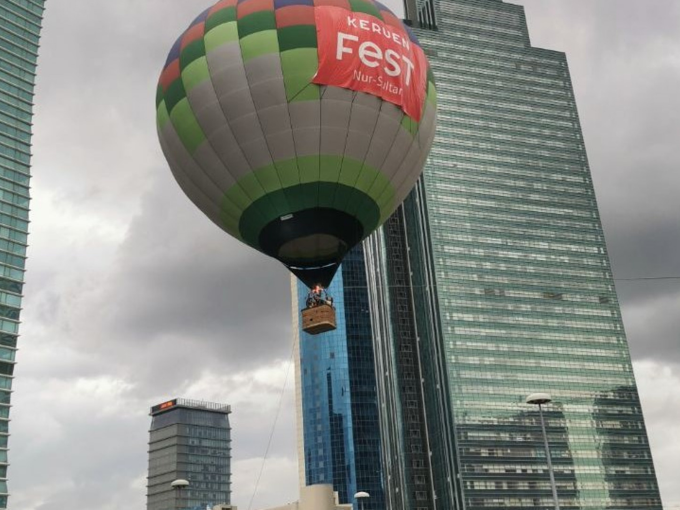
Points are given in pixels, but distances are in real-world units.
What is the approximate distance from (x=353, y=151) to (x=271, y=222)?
4423mm

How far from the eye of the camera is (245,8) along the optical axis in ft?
93.9

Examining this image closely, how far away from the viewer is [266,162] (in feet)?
93.7

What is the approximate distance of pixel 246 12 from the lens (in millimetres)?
28450

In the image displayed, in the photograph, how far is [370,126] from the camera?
93.3ft

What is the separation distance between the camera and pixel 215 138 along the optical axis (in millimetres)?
28778

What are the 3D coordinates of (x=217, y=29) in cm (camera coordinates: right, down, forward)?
(-479, -882, 2869)

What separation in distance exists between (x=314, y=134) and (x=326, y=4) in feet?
16.8

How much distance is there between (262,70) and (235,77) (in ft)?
3.75

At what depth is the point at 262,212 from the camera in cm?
2976

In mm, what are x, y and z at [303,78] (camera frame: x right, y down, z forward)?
(-1346, -6591, 27438)

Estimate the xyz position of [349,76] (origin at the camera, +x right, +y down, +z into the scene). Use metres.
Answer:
(0.34, -6.69, 27.62)

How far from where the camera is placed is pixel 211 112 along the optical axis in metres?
28.5

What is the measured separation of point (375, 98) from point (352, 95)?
0.99m

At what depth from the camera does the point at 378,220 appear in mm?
32615

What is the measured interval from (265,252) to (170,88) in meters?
7.87

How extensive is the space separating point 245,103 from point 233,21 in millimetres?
3468

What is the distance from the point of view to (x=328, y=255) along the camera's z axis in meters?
31.7
